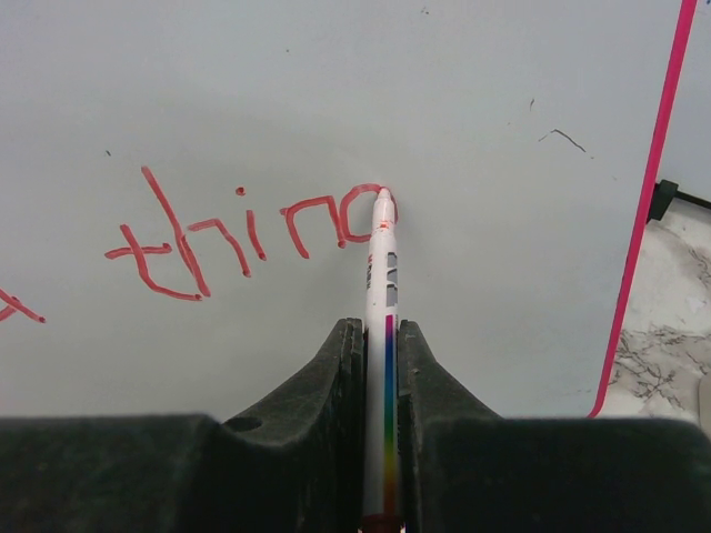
the spot at pixel 108,463-the marker at 384,262 closer to camera: spot at pixel 108,463
the spot at pixel 648,302 distance from viewpoint (cm): 35.9
measured distance the spot at pixel 116,352 to the marker at 384,262 (cm): 13.8
the spot at pixel 318,207 depth estimate (cm): 19.1
the spot at pixel 536,300 depth from viewpoint (cm): 23.5
camera range to the spot at pixel 378,318 (cm): 14.1
camera-nearest of the spot at pixel 506,71 and the spot at pixel 116,352: spot at pixel 506,71
